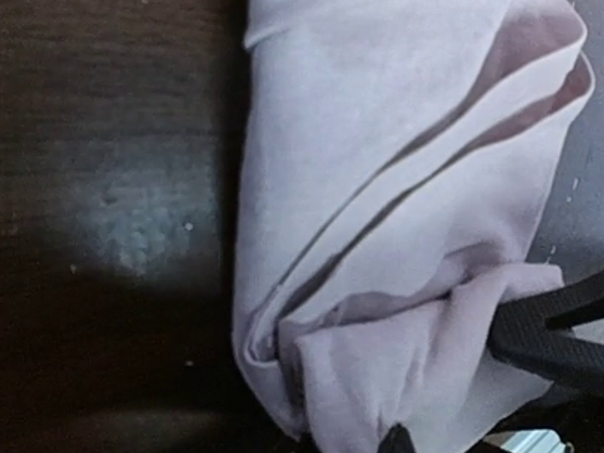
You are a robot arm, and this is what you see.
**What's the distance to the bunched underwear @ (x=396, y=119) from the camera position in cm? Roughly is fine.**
9

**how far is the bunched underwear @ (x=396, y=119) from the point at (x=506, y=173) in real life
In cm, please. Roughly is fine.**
4

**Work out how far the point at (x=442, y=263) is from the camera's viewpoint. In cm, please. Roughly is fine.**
11

